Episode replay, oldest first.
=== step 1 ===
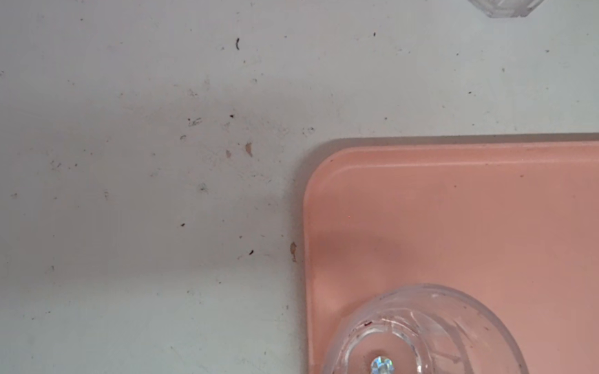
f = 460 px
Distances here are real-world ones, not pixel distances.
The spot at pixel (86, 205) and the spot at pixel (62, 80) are 7.3 centimeters apart.
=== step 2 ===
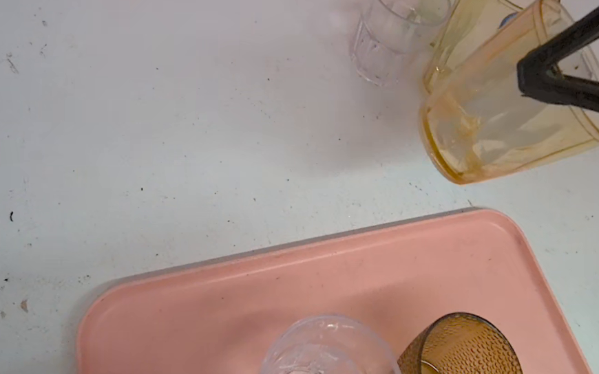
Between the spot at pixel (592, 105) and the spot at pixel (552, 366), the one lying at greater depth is the spot at pixel (552, 366).
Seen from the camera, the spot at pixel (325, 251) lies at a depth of 38.3 centimeters.
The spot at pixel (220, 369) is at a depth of 32.5 centimeters.
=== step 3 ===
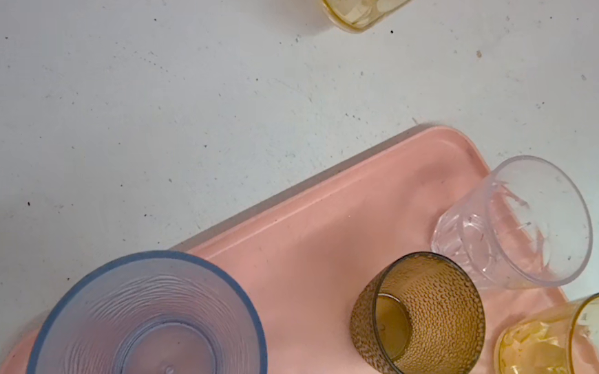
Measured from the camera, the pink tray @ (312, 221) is 35.4 centimeters away.
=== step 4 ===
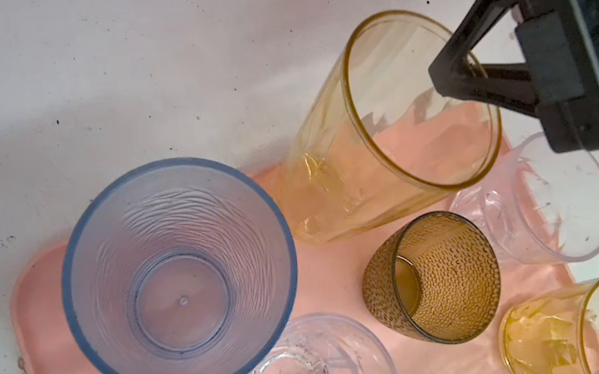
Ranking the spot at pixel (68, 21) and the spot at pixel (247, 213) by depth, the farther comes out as the spot at pixel (68, 21).
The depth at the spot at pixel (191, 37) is 36.0 centimeters.
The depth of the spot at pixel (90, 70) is 33.5 centimeters.
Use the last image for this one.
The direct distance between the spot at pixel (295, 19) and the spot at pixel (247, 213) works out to 23.5 centimeters.
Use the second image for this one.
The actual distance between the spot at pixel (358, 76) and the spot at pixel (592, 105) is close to 31.3 centimeters.
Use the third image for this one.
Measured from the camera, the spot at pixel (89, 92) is 35.3 centimeters away.
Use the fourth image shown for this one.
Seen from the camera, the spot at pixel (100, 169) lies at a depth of 31.8 centimeters.
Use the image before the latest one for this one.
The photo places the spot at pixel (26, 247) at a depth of 31.1 centimeters.
